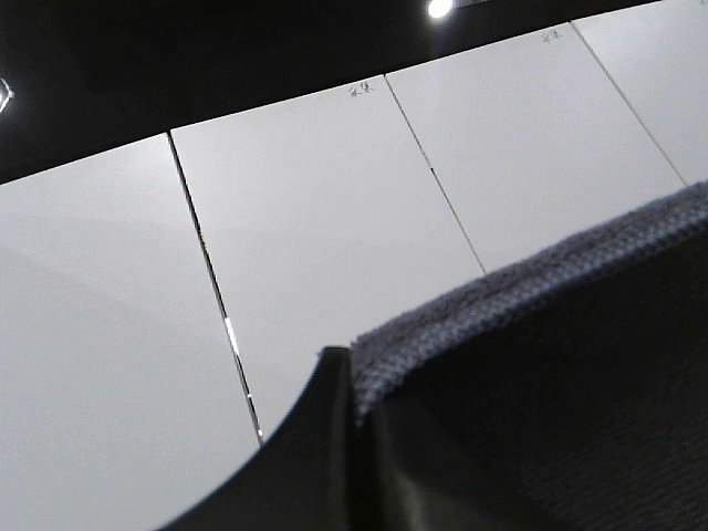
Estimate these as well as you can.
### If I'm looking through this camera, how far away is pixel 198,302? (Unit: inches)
32.6 in.

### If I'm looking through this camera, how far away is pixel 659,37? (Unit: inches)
44.1 in.

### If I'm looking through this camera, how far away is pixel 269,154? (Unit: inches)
36.9 in.

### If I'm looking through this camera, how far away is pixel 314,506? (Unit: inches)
2.5 in.

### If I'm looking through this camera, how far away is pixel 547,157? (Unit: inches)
38.6 in.

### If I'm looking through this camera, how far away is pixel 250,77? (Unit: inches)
97.3 in.

